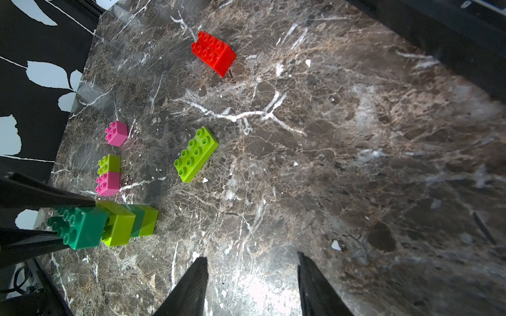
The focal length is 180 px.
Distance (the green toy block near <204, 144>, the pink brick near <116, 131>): 0.225 m
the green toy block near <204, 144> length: 0.064 m
